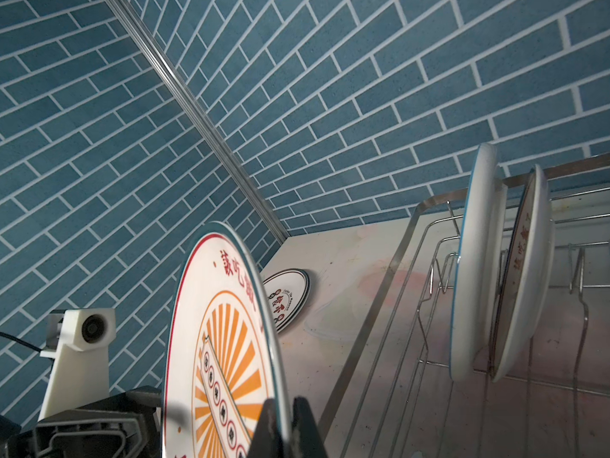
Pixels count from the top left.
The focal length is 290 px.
### distance camera the spot at <60, 341>
8.2 in.

### Which is nearest the camera out of the spot at <103, 416> and the spot at <30, 120>?
The spot at <103, 416>.

### What depth does the camera see the spot at <316, 99> at?
24.1 in.

### Say whether the spot at <550, 61> sits closer to the lens than the spot at <557, 450> does. Yes or no?
No.

